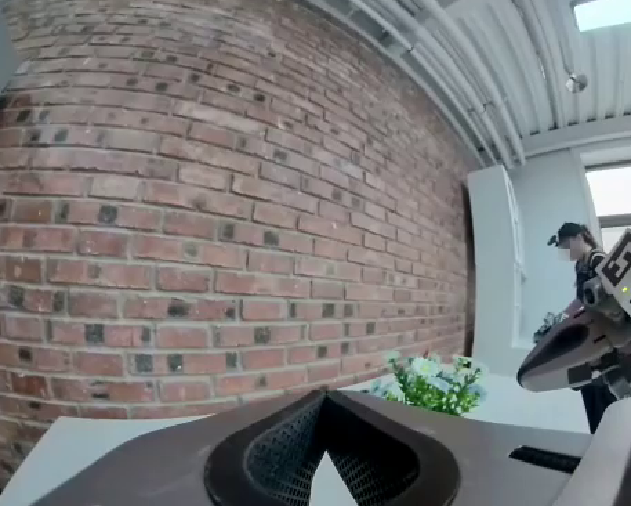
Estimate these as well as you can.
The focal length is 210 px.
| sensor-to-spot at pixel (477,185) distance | 118 centimeters. |
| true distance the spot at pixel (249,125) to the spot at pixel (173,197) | 28 centimeters. |
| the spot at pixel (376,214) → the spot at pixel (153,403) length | 82 centimeters. |
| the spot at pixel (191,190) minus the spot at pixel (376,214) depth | -31 centimeters. |
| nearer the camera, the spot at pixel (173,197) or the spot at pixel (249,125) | The spot at pixel (173,197). |
